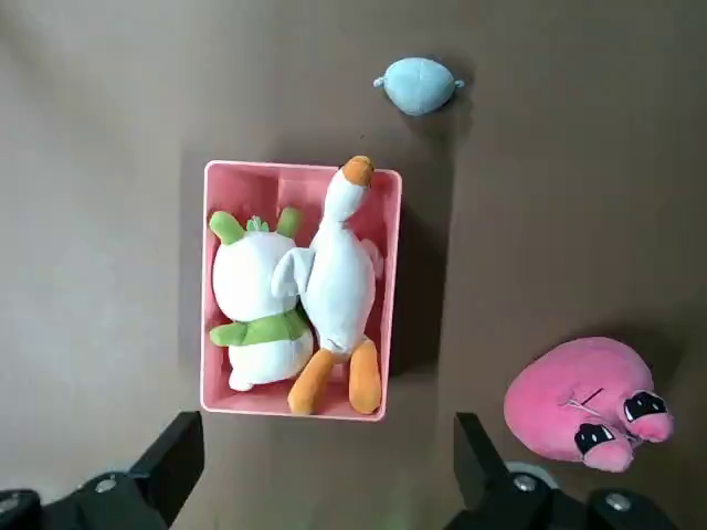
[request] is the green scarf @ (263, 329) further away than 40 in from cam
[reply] No.
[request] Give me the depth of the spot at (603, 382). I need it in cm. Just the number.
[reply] 52.6
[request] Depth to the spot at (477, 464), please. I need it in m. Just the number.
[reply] 0.109
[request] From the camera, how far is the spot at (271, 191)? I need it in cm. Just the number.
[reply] 61.5
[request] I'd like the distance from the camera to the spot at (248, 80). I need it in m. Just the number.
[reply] 0.601
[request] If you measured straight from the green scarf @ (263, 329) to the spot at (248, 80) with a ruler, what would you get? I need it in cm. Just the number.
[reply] 35.1
